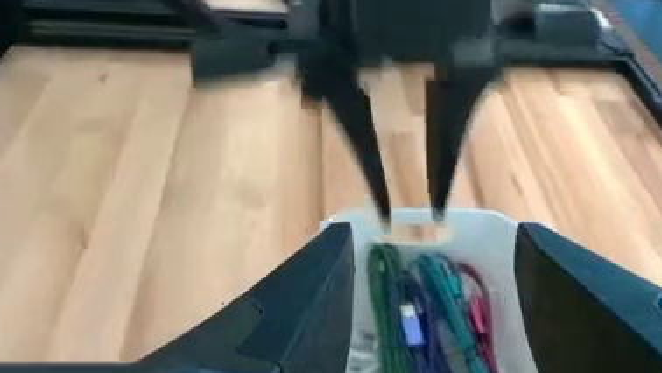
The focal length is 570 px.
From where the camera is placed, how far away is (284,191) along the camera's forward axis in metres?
0.51

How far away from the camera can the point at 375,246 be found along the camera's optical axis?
15.55 inches

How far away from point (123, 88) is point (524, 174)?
41.7cm

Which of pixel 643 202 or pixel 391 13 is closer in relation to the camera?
pixel 391 13

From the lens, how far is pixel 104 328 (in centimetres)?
40.9

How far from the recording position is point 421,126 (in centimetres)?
58.4

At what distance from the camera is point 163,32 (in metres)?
0.65

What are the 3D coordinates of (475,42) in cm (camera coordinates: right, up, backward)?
(6.5, 6.4, -24.4)

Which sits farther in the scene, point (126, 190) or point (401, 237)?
point (126, 190)

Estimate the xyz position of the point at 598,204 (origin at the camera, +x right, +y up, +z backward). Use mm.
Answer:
(255, -17, -517)

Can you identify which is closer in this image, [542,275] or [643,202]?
[542,275]

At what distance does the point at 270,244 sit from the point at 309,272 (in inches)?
15.28

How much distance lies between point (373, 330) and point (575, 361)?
1.070ft

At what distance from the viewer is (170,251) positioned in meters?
0.46

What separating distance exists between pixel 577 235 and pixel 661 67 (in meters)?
2.25

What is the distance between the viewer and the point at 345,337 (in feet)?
0.31

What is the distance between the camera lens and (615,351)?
6.8cm

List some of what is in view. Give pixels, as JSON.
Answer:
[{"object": "cables", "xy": [428, 319]}]
